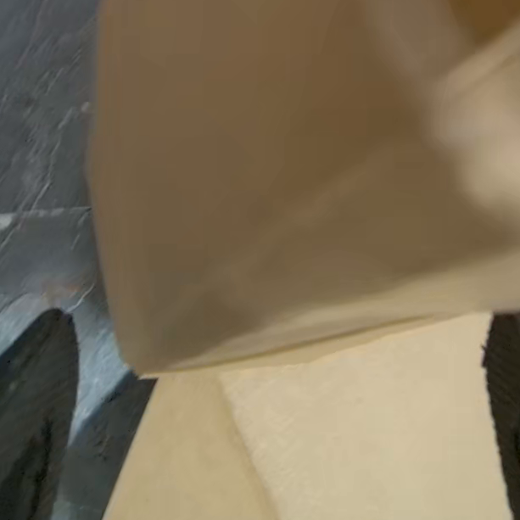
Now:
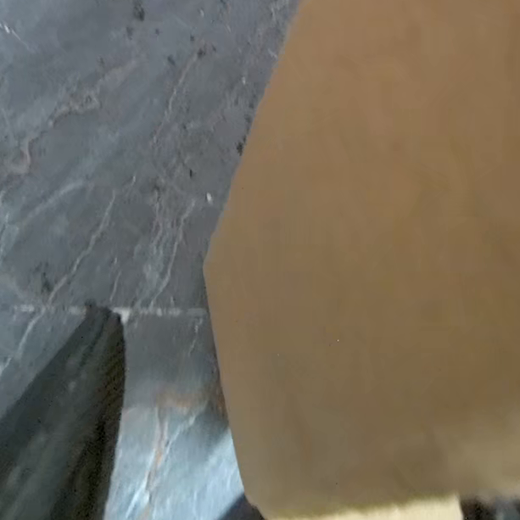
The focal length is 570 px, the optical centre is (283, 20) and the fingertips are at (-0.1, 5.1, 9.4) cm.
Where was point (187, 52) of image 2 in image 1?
out of view
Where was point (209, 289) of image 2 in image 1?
[90, 188]
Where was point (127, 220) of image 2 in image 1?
[2, 134]
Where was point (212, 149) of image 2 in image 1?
[86, 60]
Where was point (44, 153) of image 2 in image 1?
out of view
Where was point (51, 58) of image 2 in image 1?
out of view
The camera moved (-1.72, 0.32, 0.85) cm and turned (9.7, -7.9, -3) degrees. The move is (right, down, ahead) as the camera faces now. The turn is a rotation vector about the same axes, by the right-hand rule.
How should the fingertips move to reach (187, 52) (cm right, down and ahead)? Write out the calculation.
Match in image 1: out of view, so can't triangulate
Depth by eye: about 18.3 cm
Right of the camera = (x - centre x) * depth / focal length = (187 - 283) * 18.3 / 570 = -3.1 cm
Down from the camera = (y - centre y) * depth / focal length = (52 - 20) * 18.3 / 570 = 1.0 cm
From the fingertips = (right, down, depth) - fingertips = (-3.1, 1.0, 18.3) - (-0.1, 5.1, 9.4) = (-3.0, -4.1, 8.9) cm
Would closing now pinch that exact spot? no
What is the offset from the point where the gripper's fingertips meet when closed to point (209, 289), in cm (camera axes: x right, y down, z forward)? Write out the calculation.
Match in image 1: (90, 188)
Lens distortion: small
Corrected for the turn = (90, 188) rotated by (-9.7, 7.9, 3) degrees = (154, 282)
Parallax in x = 154 - 209 = -55 px
Pixels from centre = 154 - 283 = -129 px
Depth = (focal length * move right - pixels from centre * move ahead) / parallax = (570 * (-1.72) - (-129) * 0.85) / (-55) = (-980.4 - (-109.65)) / (-55) = -870.75 / (-55) = 15.8 cm
Right of the camera: about -2.1 cm
Down from the camera: about 7.0 cm
From the fingertips = (right, down, depth) - fingertips = (-2.1, 7.0, 15.8) - (-0.1, 5.1, 9.4) = (-2.0, 1.9, 6.4) cm
Would closing now pinch that exact spot? no
